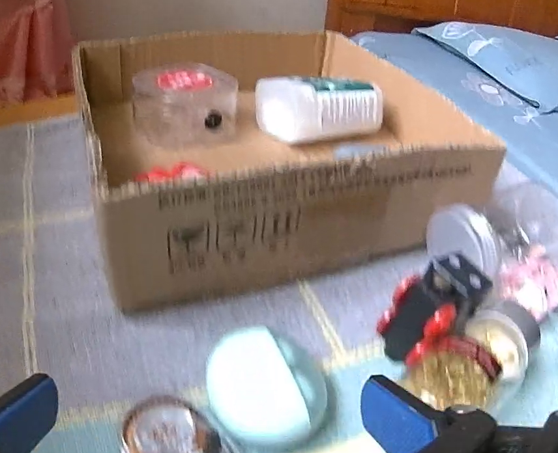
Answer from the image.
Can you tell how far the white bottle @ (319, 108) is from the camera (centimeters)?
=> 34.7 centimeters.
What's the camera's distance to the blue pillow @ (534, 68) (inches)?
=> 38.6 inches.
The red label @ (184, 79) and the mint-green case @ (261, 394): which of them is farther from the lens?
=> The red label.
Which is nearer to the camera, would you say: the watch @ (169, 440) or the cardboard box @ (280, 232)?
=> The watch.
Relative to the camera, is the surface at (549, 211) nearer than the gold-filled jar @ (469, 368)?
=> No.
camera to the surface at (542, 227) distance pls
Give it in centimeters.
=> 36.4 centimeters.
